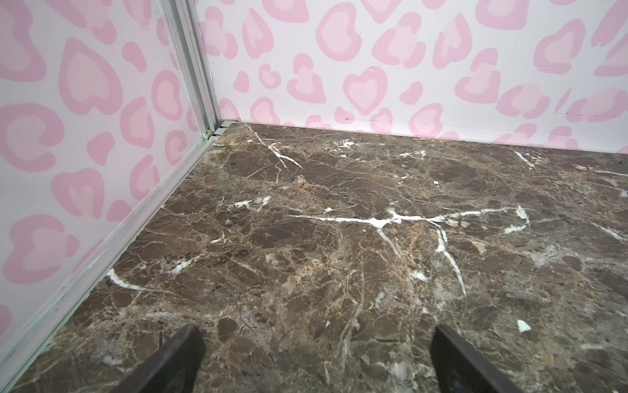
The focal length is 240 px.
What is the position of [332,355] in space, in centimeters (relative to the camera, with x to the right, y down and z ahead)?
(1.4, 11.1, 18.0)

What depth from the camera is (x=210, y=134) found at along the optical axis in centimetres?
46.9

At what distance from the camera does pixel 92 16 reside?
275 millimetres

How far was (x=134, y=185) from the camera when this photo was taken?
347 millimetres

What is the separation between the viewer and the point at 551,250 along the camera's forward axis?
0.249 m

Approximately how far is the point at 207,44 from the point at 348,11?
0.238 metres

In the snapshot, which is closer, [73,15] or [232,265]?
[232,265]

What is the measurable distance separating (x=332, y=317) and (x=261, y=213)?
13.8 centimetres

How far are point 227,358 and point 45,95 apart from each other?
11.59 inches

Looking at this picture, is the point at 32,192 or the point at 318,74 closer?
the point at 32,192

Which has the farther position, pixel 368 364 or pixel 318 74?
pixel 318 74

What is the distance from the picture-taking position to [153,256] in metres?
0.242

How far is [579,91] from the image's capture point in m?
0.372

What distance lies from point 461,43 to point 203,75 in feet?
1.358

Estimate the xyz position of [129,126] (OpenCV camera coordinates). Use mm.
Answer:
(-252, -89, 332)

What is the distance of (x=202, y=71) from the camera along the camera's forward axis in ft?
1.373

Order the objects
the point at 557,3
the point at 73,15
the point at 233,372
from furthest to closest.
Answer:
the point at 557,3
the point at 73,15
the point at 233,372

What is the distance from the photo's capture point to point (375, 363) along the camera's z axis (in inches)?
6.95

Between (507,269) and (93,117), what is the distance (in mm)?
472

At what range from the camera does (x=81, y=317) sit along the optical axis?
0.199 m

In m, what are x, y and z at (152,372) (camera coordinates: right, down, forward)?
(-0.046, 0.046, 0.068)

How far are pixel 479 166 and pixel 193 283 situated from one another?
392 mm

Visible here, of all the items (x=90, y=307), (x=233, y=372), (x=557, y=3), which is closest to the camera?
(x=233, y=372)
